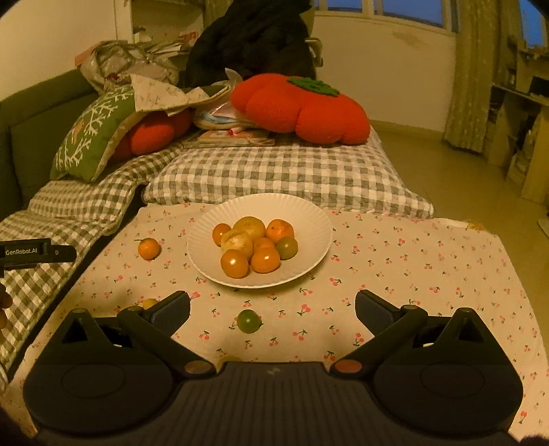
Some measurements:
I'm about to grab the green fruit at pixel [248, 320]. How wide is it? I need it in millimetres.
About 25 mm, judging by the image.

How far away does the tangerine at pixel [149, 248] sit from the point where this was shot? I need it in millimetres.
334 mm, roughly.

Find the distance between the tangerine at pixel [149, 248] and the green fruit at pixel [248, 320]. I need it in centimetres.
About 18.9 cm.

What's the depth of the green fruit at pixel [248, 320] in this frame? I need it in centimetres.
24.4 cm.

